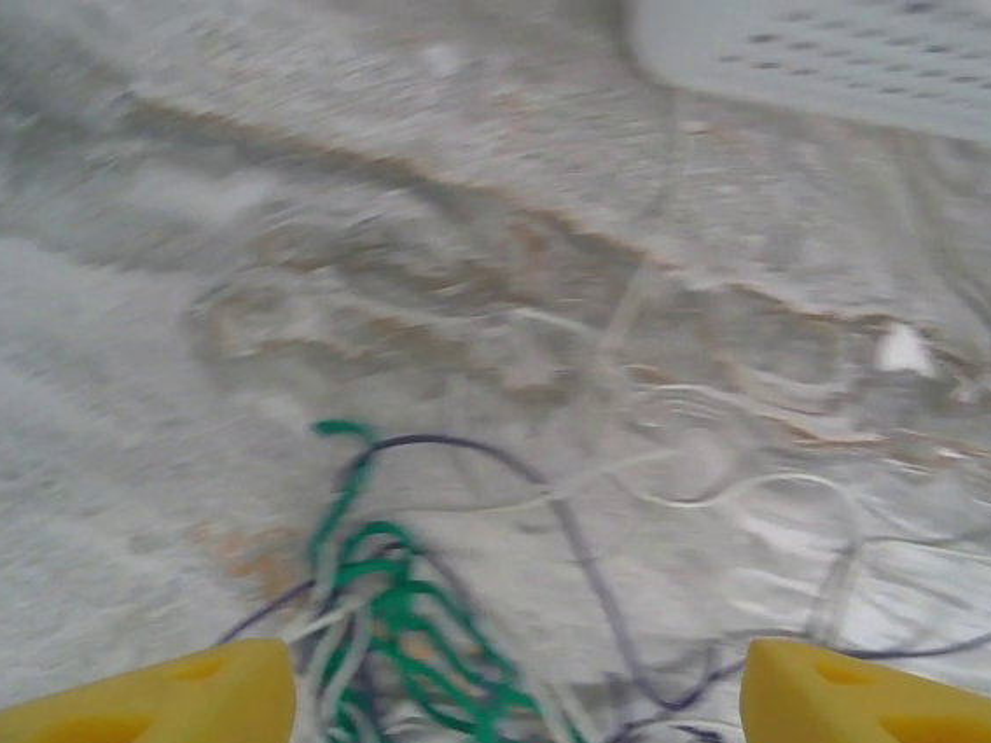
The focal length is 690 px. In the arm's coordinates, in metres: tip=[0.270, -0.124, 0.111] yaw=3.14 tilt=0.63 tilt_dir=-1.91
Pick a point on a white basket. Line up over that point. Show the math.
White basket: at (946, 69)
Going straight down, the gripper lands at: (432, 599)
Gap right in the picture ≈ 0.130 m
Gap up in the picture ≈ 0.140 m
Picture right, in the arm's axes = (cos(yaw), sin(yaw)) = (cos(3.14), sin(3.14)) = (-1.000, 0.002)
Picture up, in the arm's axes = (-sin(yaw), cos(yaw)) = (-0.002, -1.000)
Move = gap right × picture right + gap up × picture up = 0.130 × (-1.000, 0.002) + 0.140 × (-0.002, -1.000) = (-0.130, -0.140) m
Goal = tip + move = (0.270, -0.124) + (-0.130, -0.140) = (0.140, -0.264) m
Length of the move = √((-0.130)² + (-0.140)²) = 0.191 m
Lined up before moving (within 0.02 m)? 0.191 ≥ 0.02, so no
